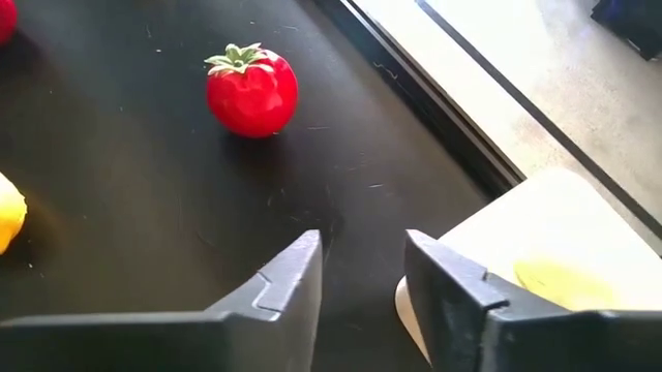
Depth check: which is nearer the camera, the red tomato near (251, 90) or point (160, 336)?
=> point (160, 336)
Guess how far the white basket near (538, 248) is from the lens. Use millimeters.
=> 261 mm
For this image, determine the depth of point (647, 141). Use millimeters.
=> 1701 mm
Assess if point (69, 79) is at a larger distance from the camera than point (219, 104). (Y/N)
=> Y
